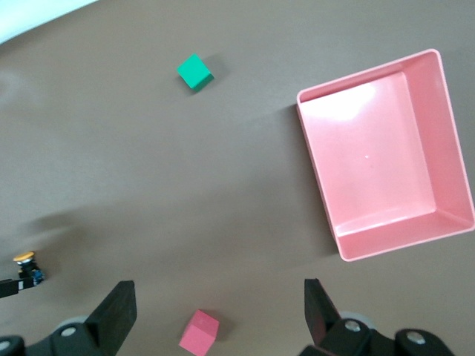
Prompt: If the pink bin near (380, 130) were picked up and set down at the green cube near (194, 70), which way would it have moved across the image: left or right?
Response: Left.

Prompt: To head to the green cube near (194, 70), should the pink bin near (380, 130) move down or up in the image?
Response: Up.

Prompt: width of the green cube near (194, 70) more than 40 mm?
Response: Yes.

